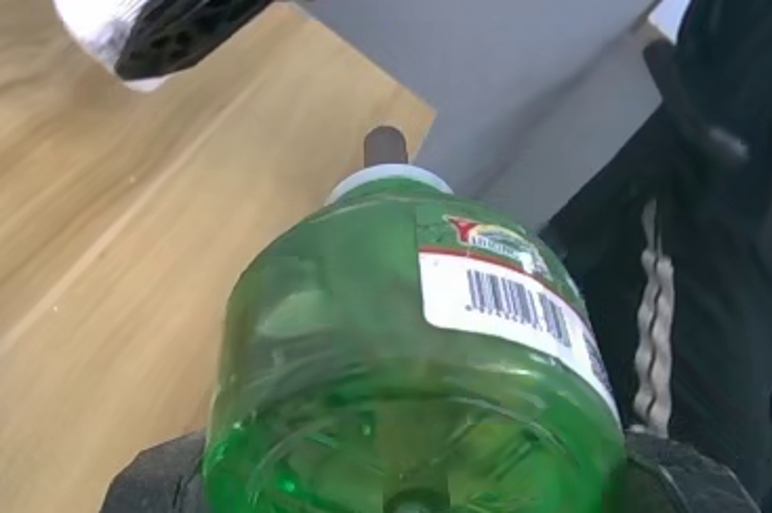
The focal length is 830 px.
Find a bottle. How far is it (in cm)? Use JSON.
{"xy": [413, 438], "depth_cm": 8.0}
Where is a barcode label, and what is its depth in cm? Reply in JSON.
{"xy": [470, 295], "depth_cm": 8.0}
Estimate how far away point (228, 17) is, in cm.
30.4
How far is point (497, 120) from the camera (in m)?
0.886
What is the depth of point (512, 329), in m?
0.078
